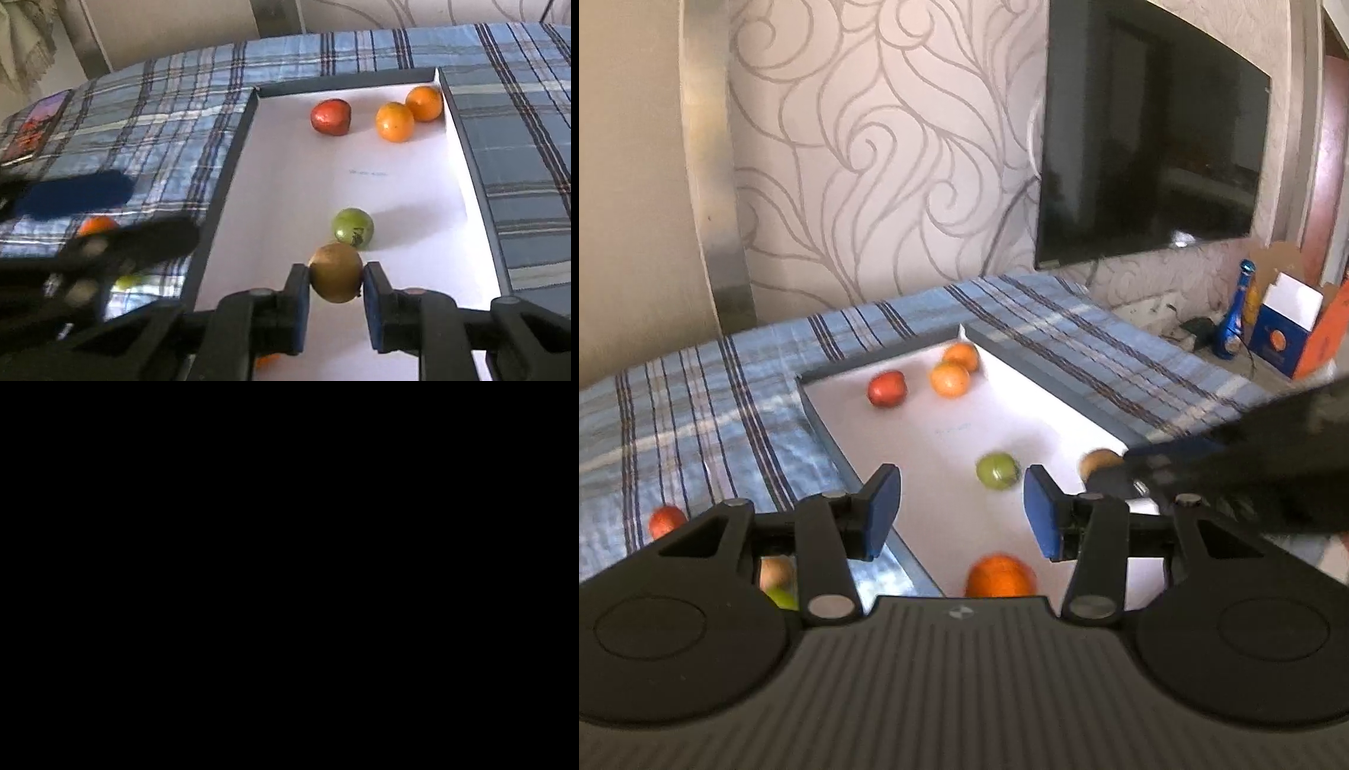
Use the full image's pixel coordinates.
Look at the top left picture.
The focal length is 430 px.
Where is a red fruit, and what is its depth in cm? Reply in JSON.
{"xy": [330, 116], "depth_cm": 35.9}
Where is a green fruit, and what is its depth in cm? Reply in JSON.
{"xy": [352, 226], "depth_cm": 26.0}
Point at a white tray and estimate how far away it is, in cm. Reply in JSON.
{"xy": [280, 184], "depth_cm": 33.9}
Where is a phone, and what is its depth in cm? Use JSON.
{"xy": [36, 126], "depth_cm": 50.6}
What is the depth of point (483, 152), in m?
0.335
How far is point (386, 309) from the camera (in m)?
0.097
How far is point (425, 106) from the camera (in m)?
0.355
